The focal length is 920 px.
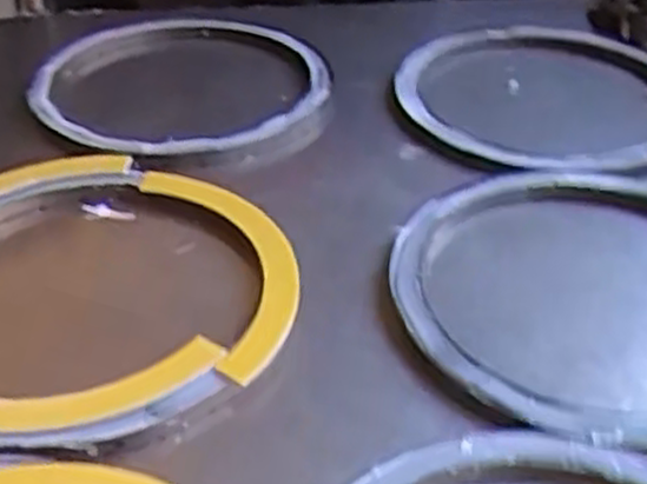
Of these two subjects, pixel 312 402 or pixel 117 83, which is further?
pixel 117 83

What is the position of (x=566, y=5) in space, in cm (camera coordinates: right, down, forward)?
(33.7, -32.9, 126.8)

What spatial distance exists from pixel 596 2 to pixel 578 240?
0.53m

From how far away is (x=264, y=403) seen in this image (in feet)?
2.27

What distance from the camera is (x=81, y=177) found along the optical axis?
0.86m

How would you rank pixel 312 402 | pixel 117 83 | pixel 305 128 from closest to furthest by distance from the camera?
pixel 312 402 → pixel 305 128 → pixel 117 83

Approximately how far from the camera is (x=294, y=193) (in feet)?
2.94

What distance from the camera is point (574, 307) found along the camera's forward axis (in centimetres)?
76.2

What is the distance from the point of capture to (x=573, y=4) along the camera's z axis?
1265 mm

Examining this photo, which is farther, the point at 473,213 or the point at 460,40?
the point at 460,40

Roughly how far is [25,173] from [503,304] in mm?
457

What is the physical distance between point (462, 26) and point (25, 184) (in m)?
0.60

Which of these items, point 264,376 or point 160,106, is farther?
point 160,106

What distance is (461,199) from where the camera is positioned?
85.2cm

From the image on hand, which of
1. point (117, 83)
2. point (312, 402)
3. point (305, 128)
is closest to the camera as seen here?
point (312, 402)

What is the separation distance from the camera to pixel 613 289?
784 millimetres

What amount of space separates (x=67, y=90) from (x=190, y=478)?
0.61m

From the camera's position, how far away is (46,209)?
84.6 centimetres

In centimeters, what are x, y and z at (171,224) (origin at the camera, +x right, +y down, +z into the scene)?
(-13.9, -1.6, 84.0)

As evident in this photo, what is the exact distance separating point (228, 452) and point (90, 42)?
636 millimetres

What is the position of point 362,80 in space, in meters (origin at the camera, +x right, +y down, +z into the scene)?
(0.047, -0.196, 1.112)

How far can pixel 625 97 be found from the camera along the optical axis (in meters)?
1.06

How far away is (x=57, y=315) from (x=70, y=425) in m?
0.21
